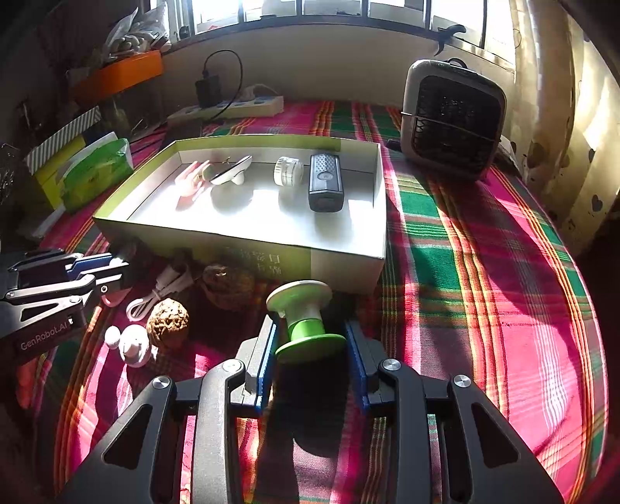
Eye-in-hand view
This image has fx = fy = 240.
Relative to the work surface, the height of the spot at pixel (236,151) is 17 mm.
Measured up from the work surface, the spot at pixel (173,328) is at 20 mm.
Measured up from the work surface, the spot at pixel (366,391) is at 42 mm.
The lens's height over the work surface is 124 mm.
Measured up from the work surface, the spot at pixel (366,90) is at 31 mm.
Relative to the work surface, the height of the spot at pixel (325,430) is 0 mm.
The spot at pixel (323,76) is 58 mm above the work surface.
